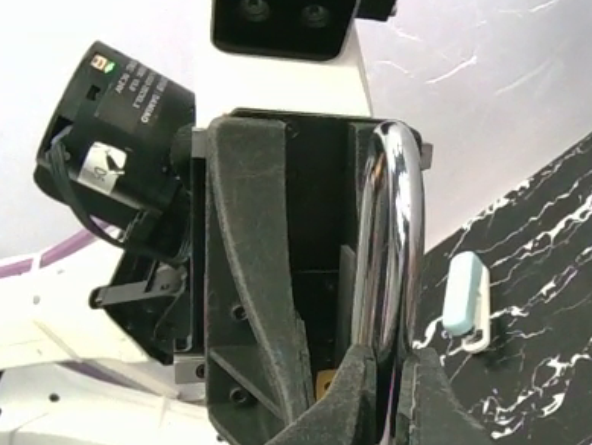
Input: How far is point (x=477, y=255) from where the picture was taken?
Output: 71.2 centimeters.
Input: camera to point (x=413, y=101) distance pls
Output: 72.2 centimeters.
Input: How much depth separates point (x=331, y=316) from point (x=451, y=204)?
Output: 56.7 centimeters.
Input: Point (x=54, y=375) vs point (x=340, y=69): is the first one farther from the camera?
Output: Yes.
